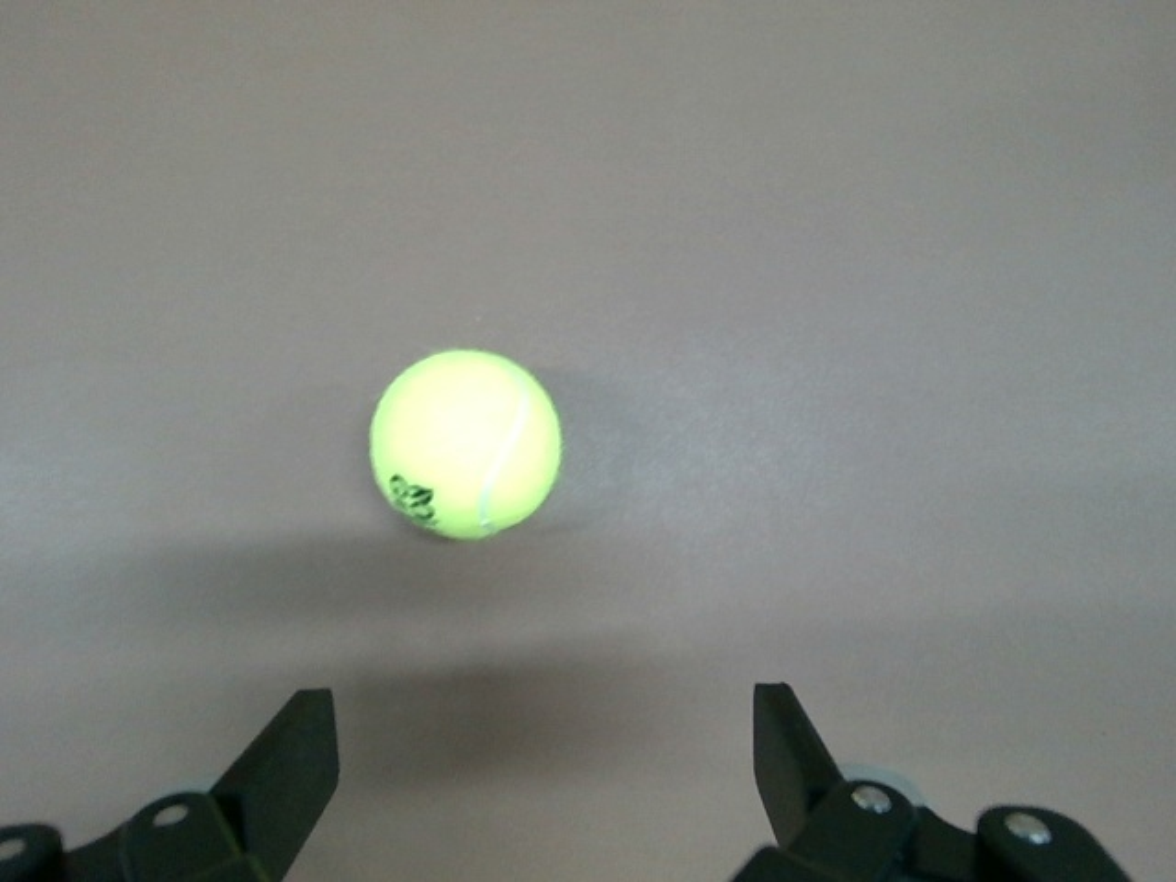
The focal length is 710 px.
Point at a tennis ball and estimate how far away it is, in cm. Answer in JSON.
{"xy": [463, 427], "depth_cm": 23.2}
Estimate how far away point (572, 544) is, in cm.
28.8
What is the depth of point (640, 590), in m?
0.29
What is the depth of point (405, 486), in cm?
23.7
